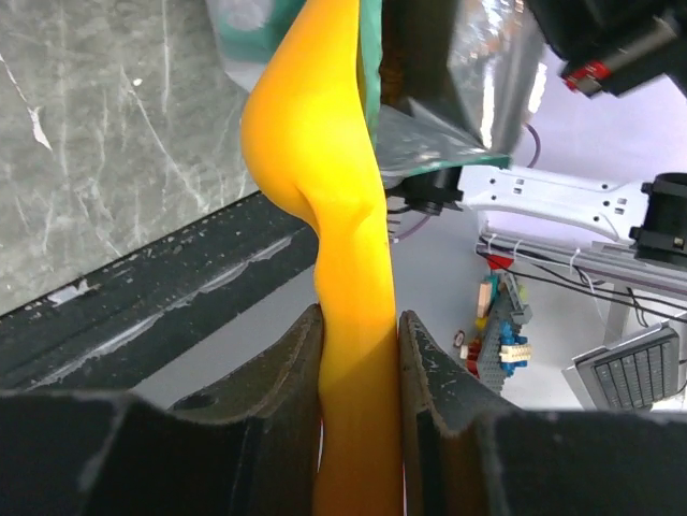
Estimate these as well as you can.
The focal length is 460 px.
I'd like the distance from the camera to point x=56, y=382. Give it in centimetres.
41.4
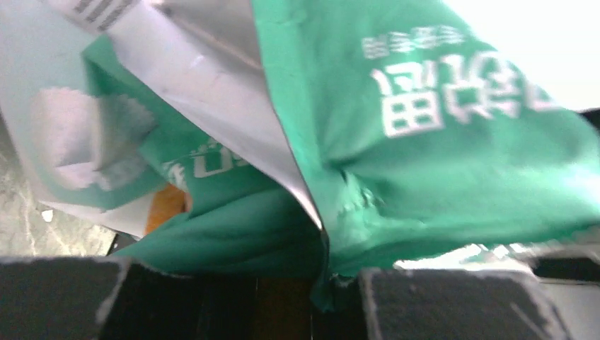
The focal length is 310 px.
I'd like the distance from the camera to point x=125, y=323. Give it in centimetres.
3.6
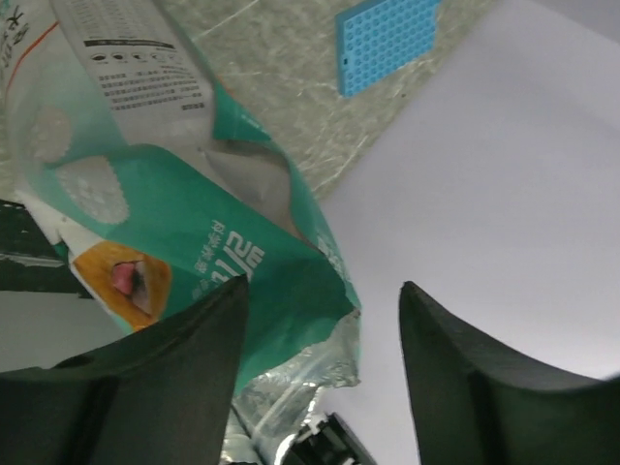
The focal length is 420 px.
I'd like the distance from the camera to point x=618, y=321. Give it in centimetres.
62.1
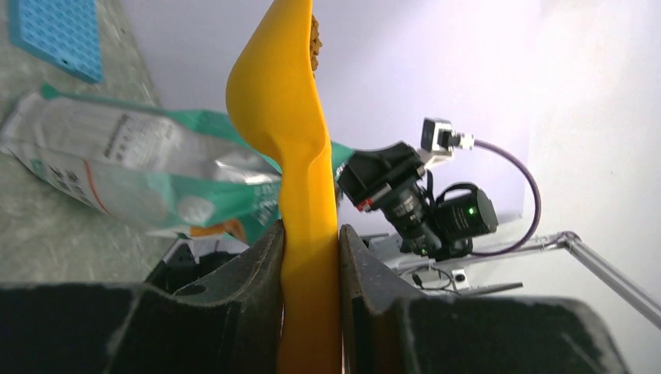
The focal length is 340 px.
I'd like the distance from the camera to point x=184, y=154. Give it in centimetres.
35.1
